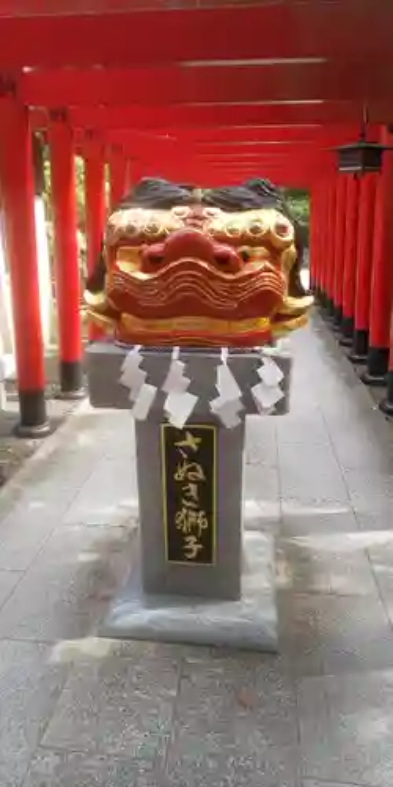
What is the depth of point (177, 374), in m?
3.377
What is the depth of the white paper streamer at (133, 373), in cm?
343.9
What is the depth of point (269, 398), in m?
3.369
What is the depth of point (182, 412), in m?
3.381
